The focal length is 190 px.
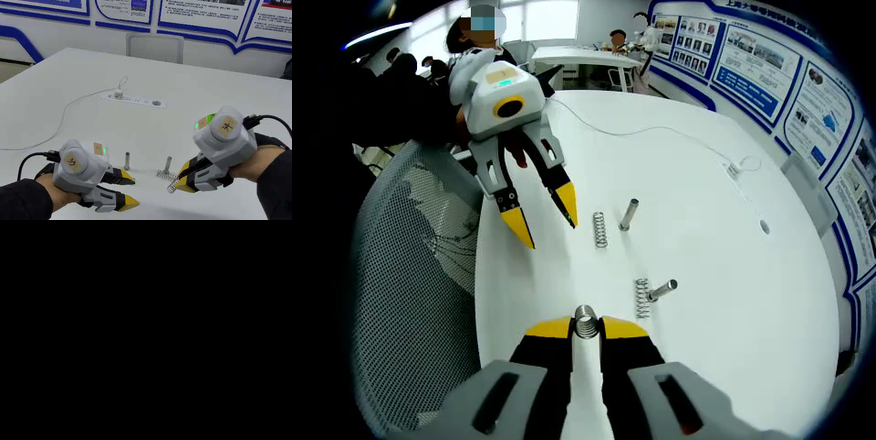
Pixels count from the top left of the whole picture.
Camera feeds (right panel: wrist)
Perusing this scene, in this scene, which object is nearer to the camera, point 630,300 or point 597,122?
point 630,300

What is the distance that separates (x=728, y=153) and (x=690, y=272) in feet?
1.635

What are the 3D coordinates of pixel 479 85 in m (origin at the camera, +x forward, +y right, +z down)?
(0.103, -0.085, -0.110)

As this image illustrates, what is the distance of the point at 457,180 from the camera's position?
25.6cm

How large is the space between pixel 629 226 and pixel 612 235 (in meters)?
0.029

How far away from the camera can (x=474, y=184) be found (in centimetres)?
29.0

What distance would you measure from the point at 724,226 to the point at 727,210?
0.171ft

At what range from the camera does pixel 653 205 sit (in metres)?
0.316

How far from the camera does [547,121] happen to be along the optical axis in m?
0.185

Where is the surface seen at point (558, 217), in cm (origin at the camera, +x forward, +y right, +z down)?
(28.7, -4.4, -1.3)

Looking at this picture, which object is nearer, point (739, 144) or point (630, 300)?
point (630, 300)

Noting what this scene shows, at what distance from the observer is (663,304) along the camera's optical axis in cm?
22.6

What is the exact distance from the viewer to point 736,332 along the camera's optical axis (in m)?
0.199

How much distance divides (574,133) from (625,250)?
31.0cm

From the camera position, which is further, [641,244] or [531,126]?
[641,244]

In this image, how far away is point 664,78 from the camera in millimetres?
2653

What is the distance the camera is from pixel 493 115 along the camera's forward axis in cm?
12.9
